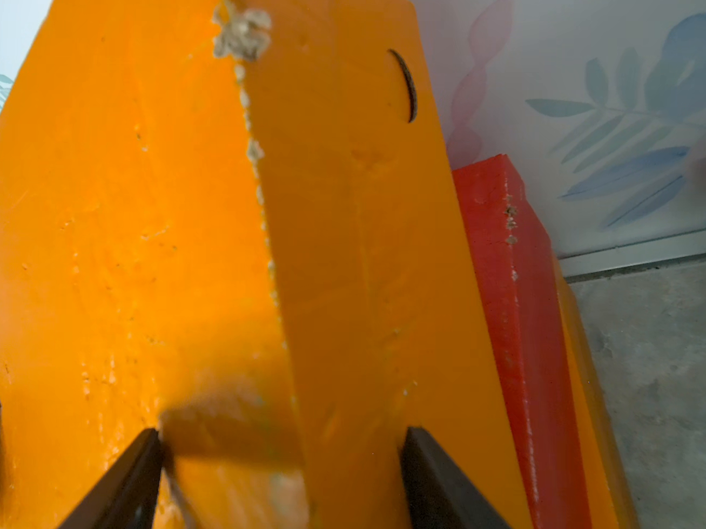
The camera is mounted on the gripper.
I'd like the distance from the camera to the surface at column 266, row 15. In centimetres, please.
Depth: 6.6 centimetres.
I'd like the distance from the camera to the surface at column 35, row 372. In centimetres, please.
Depth: 15.8 centimetres.
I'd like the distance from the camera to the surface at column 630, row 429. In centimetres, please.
Depth: 37.0 centimetres.
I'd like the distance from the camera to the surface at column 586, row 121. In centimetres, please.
Depth: 31.4 centimetres.
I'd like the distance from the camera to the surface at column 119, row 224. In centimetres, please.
Depth: 9.7 centimetres.
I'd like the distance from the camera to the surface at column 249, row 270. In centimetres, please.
Depth: 7.1 centimetres.
